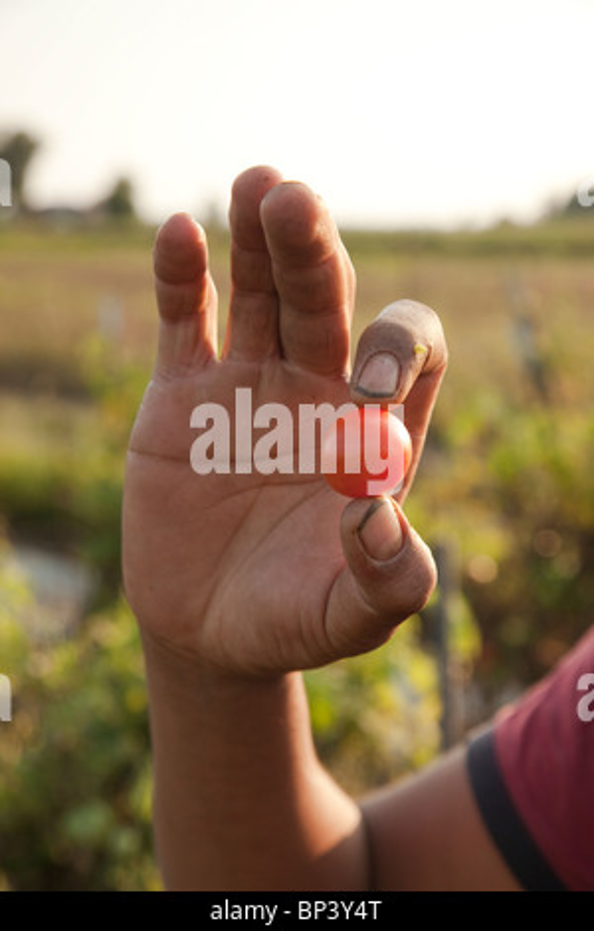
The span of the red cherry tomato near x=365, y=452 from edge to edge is 3 centimetres.
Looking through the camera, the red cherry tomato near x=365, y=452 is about 46 centimetres away.
